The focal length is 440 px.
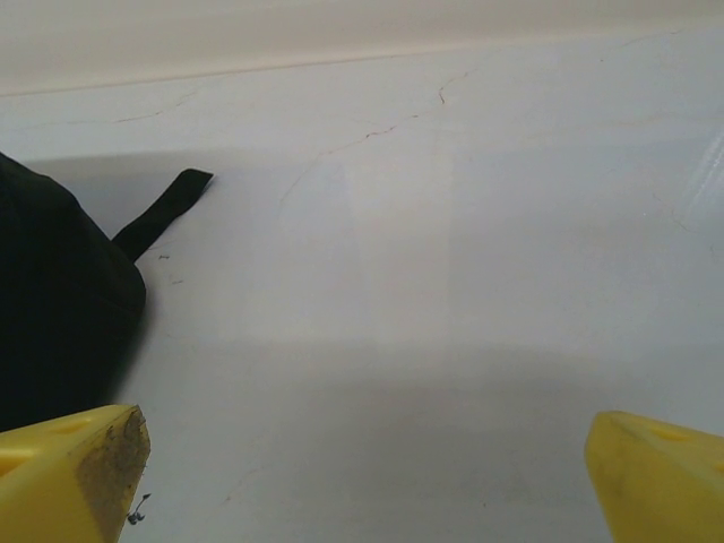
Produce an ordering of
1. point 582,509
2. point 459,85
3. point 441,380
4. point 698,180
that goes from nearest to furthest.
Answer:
point 582,509
point 441,380
point 698,180
point 459,85

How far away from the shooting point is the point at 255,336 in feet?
0.680

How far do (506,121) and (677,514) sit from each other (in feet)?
0.889

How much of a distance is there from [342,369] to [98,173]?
0.814ft

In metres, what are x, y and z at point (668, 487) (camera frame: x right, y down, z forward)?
(0.050, 0.035, 0.070)

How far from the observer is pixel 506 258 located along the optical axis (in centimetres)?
21.9

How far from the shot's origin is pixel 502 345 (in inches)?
7.40

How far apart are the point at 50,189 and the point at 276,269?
10.4 cm

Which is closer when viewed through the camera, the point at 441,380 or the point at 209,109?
the point at 441,380

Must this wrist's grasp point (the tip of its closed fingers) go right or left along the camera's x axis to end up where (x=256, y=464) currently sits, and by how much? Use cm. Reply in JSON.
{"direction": "left", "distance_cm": 4.0}

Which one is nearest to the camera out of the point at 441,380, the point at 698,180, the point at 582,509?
the point at 582,509

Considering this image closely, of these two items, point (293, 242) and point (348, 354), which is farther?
point (293, 242)

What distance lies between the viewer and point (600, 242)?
0.715ft

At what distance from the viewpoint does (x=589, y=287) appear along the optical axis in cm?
20.1

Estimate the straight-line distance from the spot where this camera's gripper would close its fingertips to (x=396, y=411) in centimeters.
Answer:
8.5

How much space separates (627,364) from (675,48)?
0.959ft

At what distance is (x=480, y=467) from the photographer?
15.7cm

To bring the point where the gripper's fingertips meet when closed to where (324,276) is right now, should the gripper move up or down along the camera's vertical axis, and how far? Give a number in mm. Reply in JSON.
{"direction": "up", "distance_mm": 31}

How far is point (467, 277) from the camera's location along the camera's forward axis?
0.214 meters

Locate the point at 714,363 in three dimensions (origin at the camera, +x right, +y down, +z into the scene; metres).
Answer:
(0.139, 0.037, 0.171)

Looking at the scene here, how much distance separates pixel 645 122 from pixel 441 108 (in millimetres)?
130

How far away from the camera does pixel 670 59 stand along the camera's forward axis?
32.4 cm

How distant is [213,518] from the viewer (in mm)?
157

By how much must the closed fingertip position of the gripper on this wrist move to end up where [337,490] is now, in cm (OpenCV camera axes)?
(-0.9, 4.5, 6.4)

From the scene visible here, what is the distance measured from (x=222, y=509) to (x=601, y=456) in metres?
0.130

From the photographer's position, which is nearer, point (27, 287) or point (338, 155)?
point (27, 287)

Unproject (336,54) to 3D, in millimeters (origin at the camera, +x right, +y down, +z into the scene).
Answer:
(-20, -195, 400)
